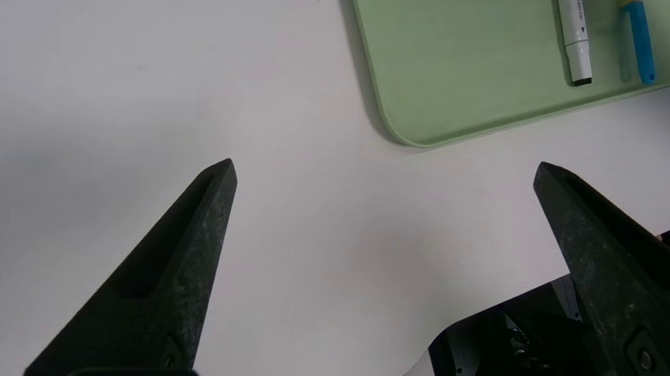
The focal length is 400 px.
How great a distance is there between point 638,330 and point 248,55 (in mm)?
257

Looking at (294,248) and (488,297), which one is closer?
(294,248)

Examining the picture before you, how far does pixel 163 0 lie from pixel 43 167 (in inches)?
4.90

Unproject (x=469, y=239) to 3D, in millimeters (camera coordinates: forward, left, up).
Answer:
(318, -108, -41)

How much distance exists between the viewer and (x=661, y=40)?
1.219 feet

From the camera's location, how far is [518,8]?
327 millimetres

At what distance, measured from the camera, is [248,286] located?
27.3 cm

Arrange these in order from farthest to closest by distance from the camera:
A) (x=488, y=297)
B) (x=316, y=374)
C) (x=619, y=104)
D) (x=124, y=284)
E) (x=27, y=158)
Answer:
(x=619, y=104) → (x=488, y=297) → (x=316, y=374) → (x=27, y=158) → (x=124, y=284)

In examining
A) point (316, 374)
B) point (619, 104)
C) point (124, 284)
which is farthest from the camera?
point (619, 104)

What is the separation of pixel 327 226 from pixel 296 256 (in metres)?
0.030

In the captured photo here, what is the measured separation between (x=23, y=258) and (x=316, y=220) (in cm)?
17.5

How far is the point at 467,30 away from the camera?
12.37 inches

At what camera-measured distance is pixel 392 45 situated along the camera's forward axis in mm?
297

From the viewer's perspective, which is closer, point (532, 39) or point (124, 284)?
point (124, 284)

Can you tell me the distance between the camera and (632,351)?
0.082 meters

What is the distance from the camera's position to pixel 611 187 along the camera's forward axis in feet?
1.171

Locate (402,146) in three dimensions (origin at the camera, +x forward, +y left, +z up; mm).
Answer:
(302, -52, 31)

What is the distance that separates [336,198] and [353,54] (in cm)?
10.6

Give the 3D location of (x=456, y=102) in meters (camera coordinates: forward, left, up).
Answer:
(0.312, -0.096, 0.067)

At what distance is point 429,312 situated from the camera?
1.013 feet

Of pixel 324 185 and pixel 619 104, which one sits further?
pixel 619 104

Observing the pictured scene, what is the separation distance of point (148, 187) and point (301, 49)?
13.6cm

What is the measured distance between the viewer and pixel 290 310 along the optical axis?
0.281 meters
